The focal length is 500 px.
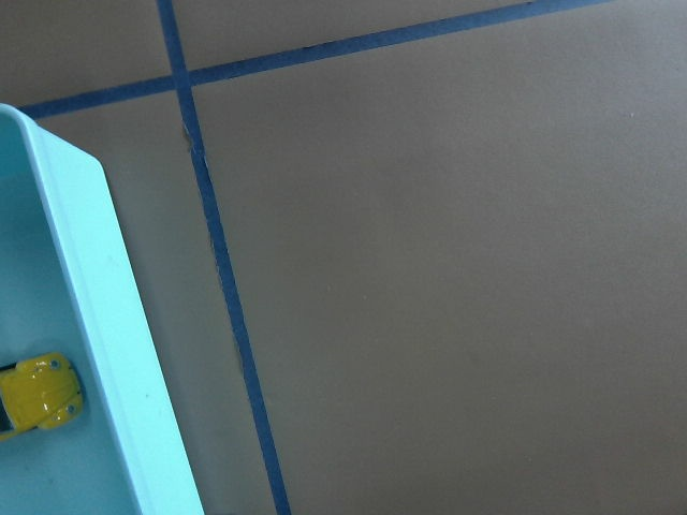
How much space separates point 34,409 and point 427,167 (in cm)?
31.2

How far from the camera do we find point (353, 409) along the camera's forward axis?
1.195 feet

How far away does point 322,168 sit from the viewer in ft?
1.161

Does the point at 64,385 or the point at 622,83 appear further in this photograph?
the point at 622,83

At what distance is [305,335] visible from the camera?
360 millimetres

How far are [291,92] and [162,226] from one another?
0.131 m

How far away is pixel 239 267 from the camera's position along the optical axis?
35.4 cm

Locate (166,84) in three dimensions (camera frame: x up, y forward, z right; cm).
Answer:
(11.9, 34.4, -12.3)

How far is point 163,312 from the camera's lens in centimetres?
35.4

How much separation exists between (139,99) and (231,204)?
9.6cm

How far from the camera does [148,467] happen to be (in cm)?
29.0

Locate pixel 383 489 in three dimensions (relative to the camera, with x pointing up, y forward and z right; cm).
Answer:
(-17.4, 36.8, 2.9)

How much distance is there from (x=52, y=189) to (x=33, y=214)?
0.325ft

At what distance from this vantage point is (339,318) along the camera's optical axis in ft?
1.182

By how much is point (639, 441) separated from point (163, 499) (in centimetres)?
34.3

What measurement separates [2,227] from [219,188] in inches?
5.87

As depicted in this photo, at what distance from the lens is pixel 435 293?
14.32 inches

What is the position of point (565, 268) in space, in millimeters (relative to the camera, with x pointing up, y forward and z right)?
(-10, 368, 163)

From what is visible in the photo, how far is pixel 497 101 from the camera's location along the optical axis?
1.177 ft
